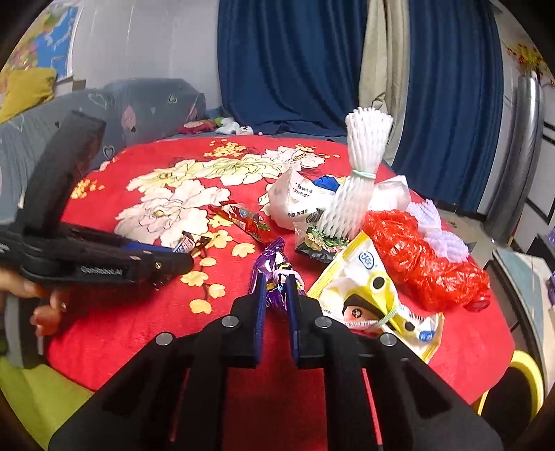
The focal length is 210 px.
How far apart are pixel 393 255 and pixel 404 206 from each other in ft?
0.28

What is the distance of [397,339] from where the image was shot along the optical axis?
0.07 meters

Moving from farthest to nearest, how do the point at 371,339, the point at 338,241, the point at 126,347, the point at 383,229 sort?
the point at 338,241
the point at 383,229
the point at 126,347
the point at 371,339

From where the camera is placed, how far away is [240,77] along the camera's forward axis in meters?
1.32

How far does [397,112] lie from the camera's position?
125.5cm

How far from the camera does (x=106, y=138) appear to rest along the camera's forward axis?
2.775 ft

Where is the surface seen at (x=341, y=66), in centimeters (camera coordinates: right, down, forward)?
(49.2, -122.1, 121.5)

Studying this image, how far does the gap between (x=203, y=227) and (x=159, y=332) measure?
13.1 cm

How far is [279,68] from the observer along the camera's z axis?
131.2cm

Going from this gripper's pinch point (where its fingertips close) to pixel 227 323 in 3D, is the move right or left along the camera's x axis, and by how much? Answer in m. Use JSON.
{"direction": "left", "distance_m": 0.020}

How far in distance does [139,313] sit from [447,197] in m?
2.30

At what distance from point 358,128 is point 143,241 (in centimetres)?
25.7

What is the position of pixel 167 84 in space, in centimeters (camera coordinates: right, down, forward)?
(-86.3, -114.0, 123.6)

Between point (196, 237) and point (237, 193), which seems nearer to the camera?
point (196, 237)

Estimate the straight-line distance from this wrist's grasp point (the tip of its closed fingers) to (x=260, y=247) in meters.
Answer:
0.09

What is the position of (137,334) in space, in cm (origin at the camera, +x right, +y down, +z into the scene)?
(-10.3, 7.9, 11.8)

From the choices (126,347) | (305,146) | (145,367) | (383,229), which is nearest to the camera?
(145,367)

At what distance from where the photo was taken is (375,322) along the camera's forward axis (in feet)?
0.41

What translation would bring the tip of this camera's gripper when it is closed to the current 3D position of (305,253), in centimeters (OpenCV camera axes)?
(2.2, -1.6, 4.0)

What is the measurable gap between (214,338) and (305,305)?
0.143 feet

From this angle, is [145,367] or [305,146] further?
[305,146]

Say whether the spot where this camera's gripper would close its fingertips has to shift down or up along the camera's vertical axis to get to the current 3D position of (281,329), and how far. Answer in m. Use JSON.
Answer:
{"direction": "down", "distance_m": 0.035}

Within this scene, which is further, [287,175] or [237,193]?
[237,193]

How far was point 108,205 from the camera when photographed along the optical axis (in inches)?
10.78

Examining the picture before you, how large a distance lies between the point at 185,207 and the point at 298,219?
15.8cm

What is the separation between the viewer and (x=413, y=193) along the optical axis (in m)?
0.37

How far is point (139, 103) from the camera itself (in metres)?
1.02
